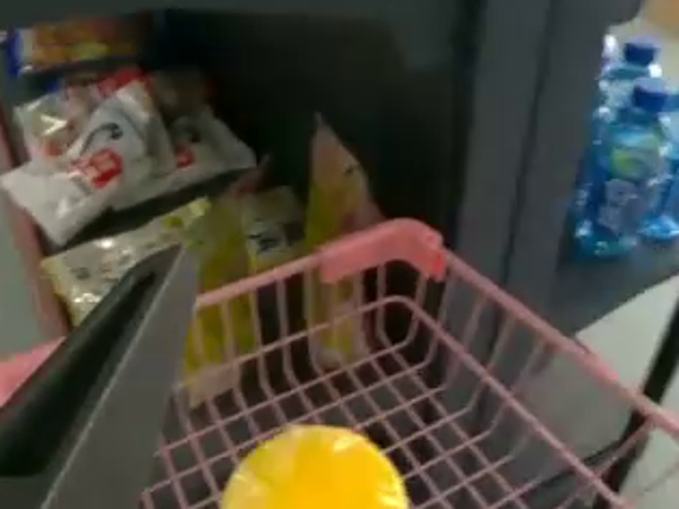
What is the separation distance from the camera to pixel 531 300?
2.175 feet

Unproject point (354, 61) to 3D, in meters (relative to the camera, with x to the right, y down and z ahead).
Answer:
(0.015, -0.161, 0.601)

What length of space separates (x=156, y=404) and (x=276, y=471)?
17.9 centimetres

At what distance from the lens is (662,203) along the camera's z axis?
2.570 ft

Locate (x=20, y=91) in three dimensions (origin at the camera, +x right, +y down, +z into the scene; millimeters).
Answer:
(-437, -224, 1038)

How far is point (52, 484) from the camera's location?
7.5cm

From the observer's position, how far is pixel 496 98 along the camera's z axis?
492 mm

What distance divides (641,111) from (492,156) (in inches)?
12.17

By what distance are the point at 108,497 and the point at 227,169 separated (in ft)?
2.698

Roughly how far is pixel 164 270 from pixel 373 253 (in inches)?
15.98

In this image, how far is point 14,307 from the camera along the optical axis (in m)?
1.411

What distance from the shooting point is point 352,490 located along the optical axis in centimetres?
26.7

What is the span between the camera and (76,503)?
0.259 feet

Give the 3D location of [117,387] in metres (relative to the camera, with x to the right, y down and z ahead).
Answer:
(-0.028, 0.017, 0.092)

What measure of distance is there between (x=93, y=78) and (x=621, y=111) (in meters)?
0.717

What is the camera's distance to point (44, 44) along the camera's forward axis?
104.1 cm

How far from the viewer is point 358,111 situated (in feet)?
2.036
